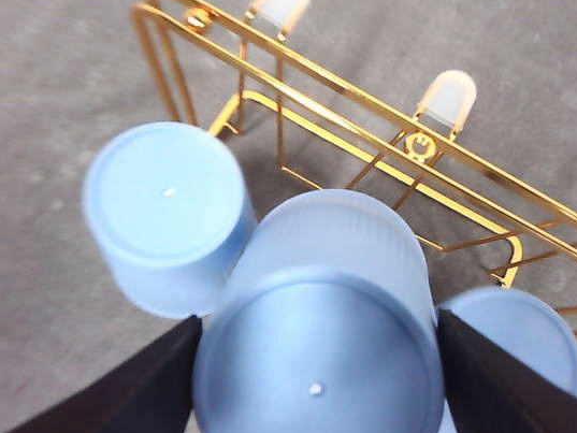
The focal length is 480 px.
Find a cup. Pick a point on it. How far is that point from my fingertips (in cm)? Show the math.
Where the fingertips would meet: pixel (320, 329), depth: about 12.3 cm
Cup: pixel (169, 212), depth: about 17.7 cm
Ahead = object depth - fingertip depth = 17.7 - 12.3 = 5.4 cm
Right of the fingertips: about -5.5 cm
Down from the fingertips: about -3.0 cm
Distance = sqrt(ahead^2 + right^2 + down^2) = sqrt(5.4^2 + (-5.5)^2 + (-3.0)^2) = 8.3 cm
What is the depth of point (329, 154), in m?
0.345
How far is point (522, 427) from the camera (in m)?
0.079
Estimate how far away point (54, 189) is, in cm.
32.0
